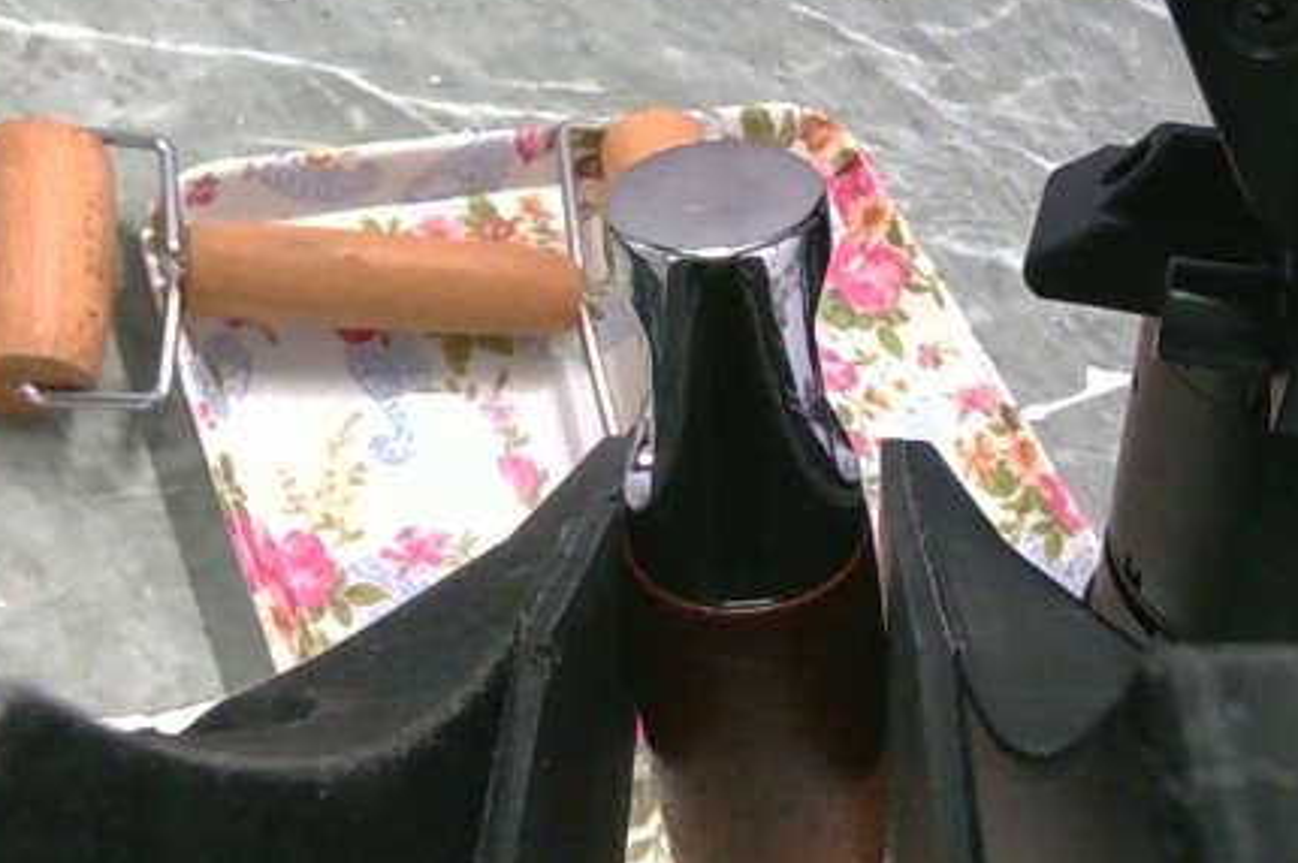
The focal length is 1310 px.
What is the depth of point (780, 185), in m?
0.102
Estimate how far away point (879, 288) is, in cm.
41.0
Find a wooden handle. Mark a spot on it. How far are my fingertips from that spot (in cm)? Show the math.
Where the fingertips would meet: pixel (775, 475), depth ≈ 14.9 cm
Wooden handle: pixel (34, 239), depth ≈ 26.7 cm
Ahead = object depth - fingertip depth = 26.7 - 14.9 = 11.8 cm
Right of the fingertips ≈ -15.7 cm
Down from the fingertips ≈ -3.3 cm
Distance = sqrt(ahead^2 + right^2 + down^2) = sqrt(11.8^2 + (-15.7)^2 + (-3.3)^2) = 19.9 cm
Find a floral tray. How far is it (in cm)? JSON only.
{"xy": [390, 445], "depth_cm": 30.8}
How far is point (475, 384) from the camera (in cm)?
32.6
